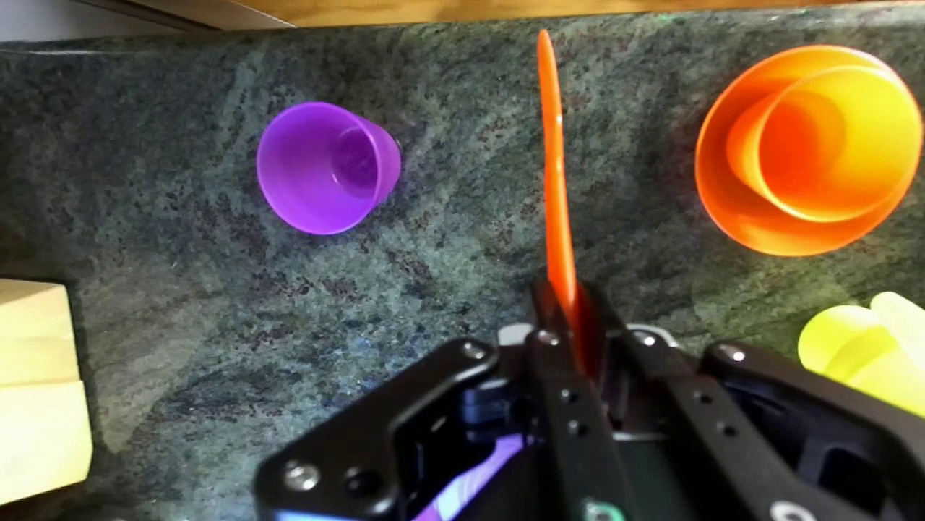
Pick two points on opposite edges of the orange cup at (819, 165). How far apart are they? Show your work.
Real size ~ 11.7 cm
Edges: (746, 71), (870, 231)
Apparent size = sqrt((870 - 746)**2 + (231 - 71)**2) = 202 px
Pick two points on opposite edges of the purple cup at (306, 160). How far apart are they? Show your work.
Real size ~ 8.0 cm
Edges: (261, 136), (382, 201)
Apparent size = sqrt((382 - 261)**2 + (201 - 136)**2) = 137 px
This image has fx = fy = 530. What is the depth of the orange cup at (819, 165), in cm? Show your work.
Distance = focal length * real size / apparent size = 530 * 11.7 / 202 = 30.7 cm
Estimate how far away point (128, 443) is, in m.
0.485
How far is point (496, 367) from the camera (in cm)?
12.1
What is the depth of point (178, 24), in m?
0.812
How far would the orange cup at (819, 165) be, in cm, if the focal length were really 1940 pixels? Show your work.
Distance = focal length * real size / apparent size = 1940 * 11.7 / 202 = 112.4 cm
